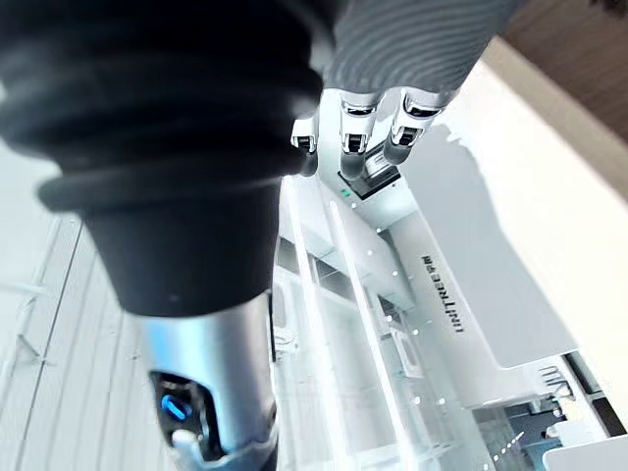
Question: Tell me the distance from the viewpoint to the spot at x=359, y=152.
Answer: 17 centimetres

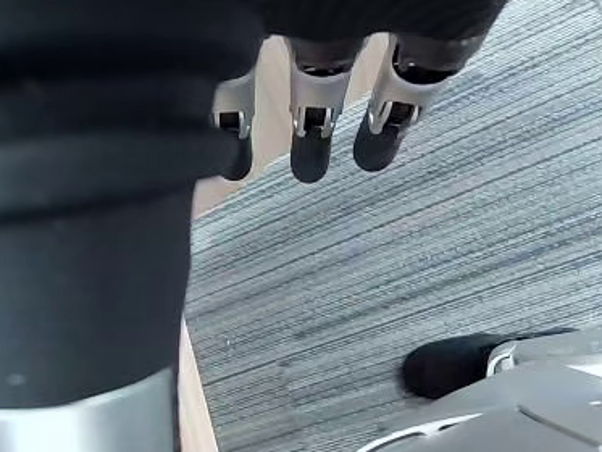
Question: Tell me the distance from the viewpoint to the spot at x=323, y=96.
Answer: 16 centimetres

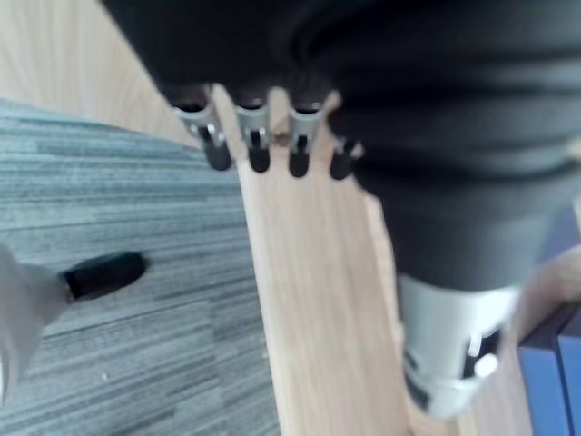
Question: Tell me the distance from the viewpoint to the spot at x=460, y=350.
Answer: 5 centimetres

